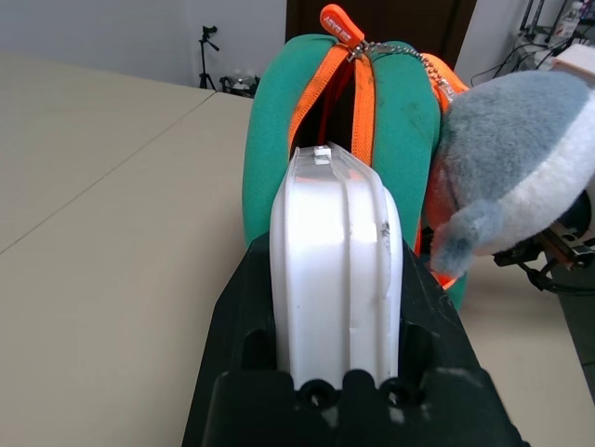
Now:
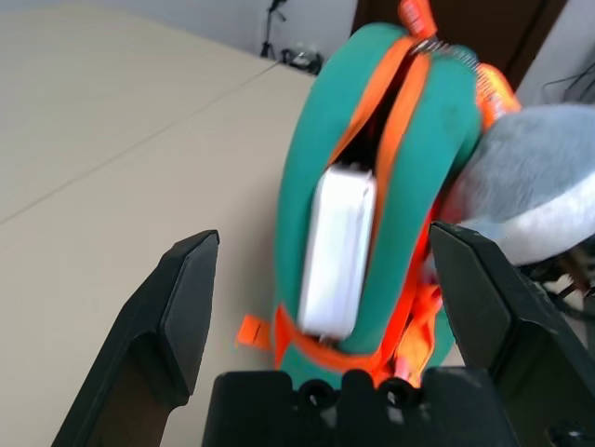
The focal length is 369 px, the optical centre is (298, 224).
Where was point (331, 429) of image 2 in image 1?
on the gripper
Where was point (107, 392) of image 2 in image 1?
on the gripper
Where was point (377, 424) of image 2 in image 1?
on the gripper
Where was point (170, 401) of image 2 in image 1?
on the gripper
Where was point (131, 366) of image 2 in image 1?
on the gripper
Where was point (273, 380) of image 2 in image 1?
on the gripper
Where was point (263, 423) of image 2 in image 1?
on the gripper
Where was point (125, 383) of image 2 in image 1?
on the gripper
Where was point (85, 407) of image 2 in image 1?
on the gripper
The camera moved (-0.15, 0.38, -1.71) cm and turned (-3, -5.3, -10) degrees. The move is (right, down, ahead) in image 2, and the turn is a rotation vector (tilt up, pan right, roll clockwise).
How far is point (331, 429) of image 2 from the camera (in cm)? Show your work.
In image 1: it moves with the camera, so can't triangulate
Depth ≈ 5.7 cm
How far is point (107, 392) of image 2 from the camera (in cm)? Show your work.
In image 1: it moves with the camera, so can't triangulate
Depth ≈ 6.5 cm
